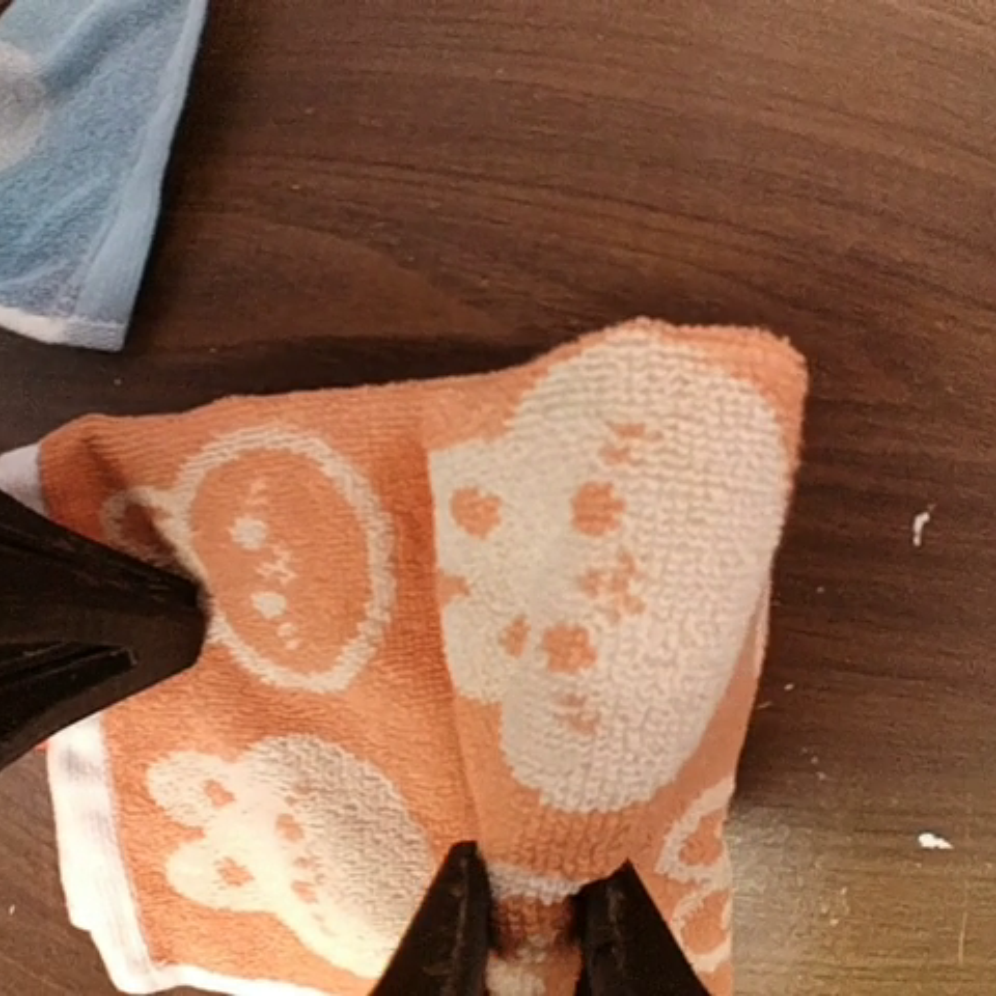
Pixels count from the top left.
Across and up/down, how far is the orange towel at pixel (x=488, y=586) from where the TCP is pointing? Measure in mm. Use signs: + is right and down.
-6, -40
How far away from the fingertips is the light blue spotted cloth towel at pixel (x=32, y=164)? Measure in mm.
205
How far ahead of your fingertips is the orange towel at pixel (x=488, y=586), counting only the way the gripper faces? Measure in mm.
14
